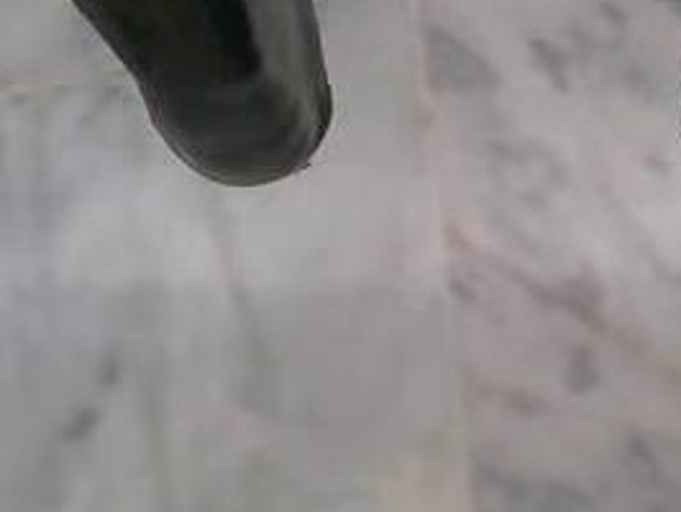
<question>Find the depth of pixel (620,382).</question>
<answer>67.4 cm.</answer>
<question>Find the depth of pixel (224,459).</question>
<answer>69.3 cm.</answer>
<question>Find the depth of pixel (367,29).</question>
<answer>62.7 cm.</answer>
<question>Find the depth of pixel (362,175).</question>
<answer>64.8 cm.</answer>
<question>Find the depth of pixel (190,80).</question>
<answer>8.0 cm.</answer>
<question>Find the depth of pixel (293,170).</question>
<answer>10.6 cm.</answer>
